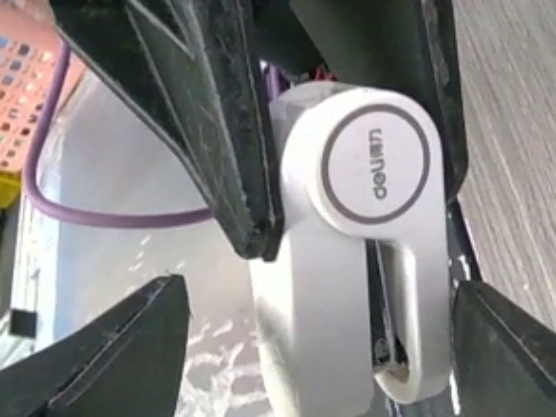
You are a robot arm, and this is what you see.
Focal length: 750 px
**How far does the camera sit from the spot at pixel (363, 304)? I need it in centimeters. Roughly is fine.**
14 cm or so.

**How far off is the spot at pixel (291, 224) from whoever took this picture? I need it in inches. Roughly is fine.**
Close to 5 in.

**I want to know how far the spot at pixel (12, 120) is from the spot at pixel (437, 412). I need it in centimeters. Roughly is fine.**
Just about 70 cm.

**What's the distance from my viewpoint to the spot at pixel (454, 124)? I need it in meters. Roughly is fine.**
About 0.14 m.

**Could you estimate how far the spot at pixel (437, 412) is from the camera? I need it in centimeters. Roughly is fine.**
Estimated at 32 cm.

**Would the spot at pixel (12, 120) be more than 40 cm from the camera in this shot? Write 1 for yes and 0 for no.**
1

